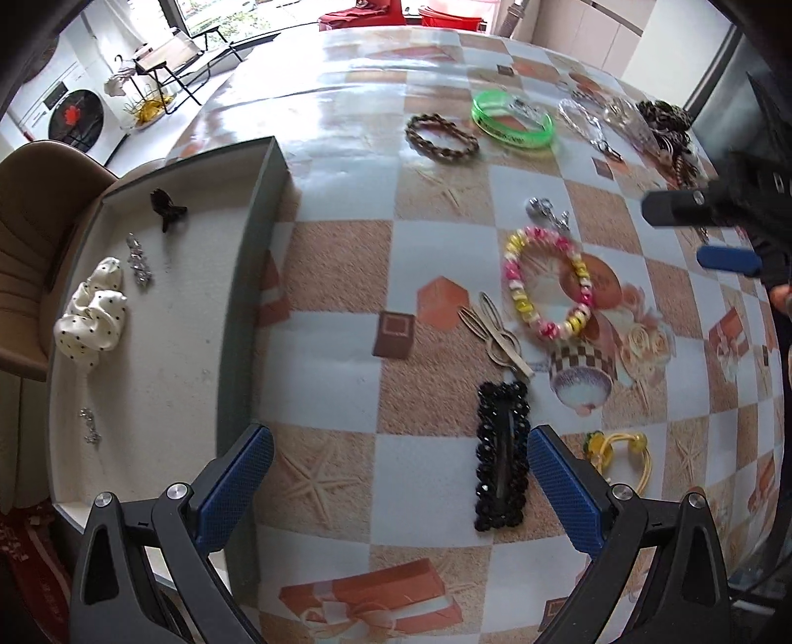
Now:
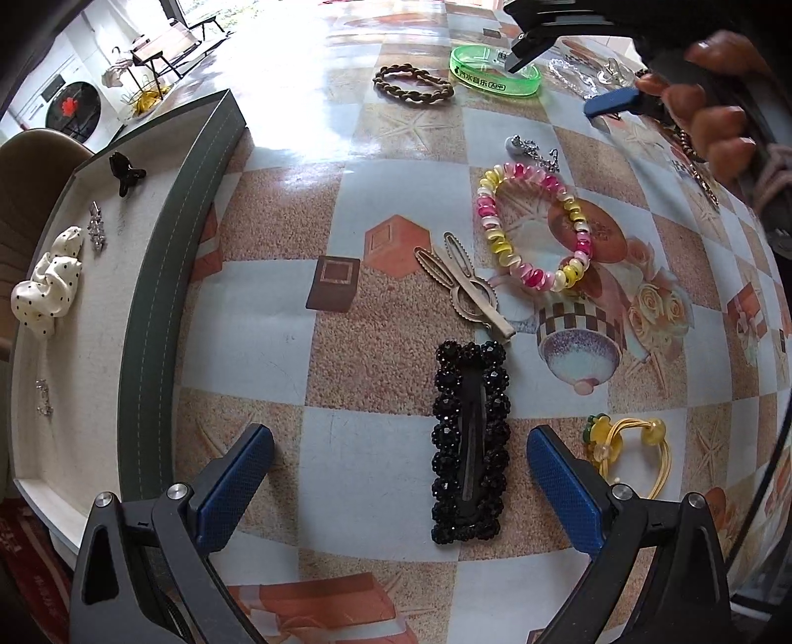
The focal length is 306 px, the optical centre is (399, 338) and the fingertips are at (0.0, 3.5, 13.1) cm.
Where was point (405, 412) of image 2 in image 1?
[454, 435]
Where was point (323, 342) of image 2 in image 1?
[389, 383]
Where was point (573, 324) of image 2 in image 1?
[576, 363]
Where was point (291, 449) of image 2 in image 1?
[366, 467]
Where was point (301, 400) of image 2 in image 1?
[373, 428]
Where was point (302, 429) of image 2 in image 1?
[374, 452]
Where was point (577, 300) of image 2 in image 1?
[580, 343]
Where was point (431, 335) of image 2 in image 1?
[472, 376]
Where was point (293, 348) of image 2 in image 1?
[364, 388]
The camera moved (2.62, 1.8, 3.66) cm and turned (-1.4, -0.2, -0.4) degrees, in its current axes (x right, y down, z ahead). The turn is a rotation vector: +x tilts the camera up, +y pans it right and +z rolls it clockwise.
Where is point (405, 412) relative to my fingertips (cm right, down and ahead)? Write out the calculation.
Match in image 1: (454, 435)
Lens distortion: small
Without the rotation = (454, 435) rotated by (1.4, 0.2, 0.4) degrees = (454, 427)
Shift in x = 454 − 405 = 49 px
Pixels from centre = 454 − 399 = 55 px
Depth = (focal length × move right − pixels from centre × move ahead) ÷ shift = (306 × 2.62 − 55 × 3.66) ÷ 49 = (801.72 − 201.3) ÷ 49 = 600.42 ÷ 49 = 12.3 cm
Right of the camera = (x − centre x) × depth ÷ focal length = (405 − 399) × 12.3 ÷ 306 = 0.2 cm
Down from the camera = (y − centre y) × depth ÷ focal length = (412 − 338) × 12.3 ÷ 306 = 3.0 cm
Offset = (right, down, depth) − fingertips = (0.2, 3.0, 12.3) − (0.0, 3.5, 13.1) = (0.2, -0.5, -0.8) cm
Between the fingers? yes
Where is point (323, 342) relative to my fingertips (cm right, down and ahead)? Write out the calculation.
Match in image 1: (389, 383)
Lens distortion: small
Without the rotation = (389, 383) rotated by (1.4, 0.2, 0.4) degrees = (390, 375)
Shift in x = 390 − 323 = 67 px
Pixels from centre = 390 − 399 = -9 px
Depth = (focal length × move right − pixels from centre × move ahead) ÷ shift = (306 × 2.62 − (-9) × 3.66) ÷ 67 = (801.72 − (-32.94)) ÷ 67 = 834.66 ÷ 67 = 12.5 cm
Right of the camera = (x − centre x) × depth ÷ focal length = (323 − 399) × 12.5 ÷ 306 = -3.1 cm
Down from the camera = (y − centre y) × depth ÷ focal length = (342 − 338) × 12.5 ÷ 306 = 0.2 cm
Offset = (right, down, depth) − fingertips = (-3.1, 0.2, 12.5) − (0.0, 3.5, 13.1) = (-3.1, -3.3, -0.6) cm
Between the fingers? no
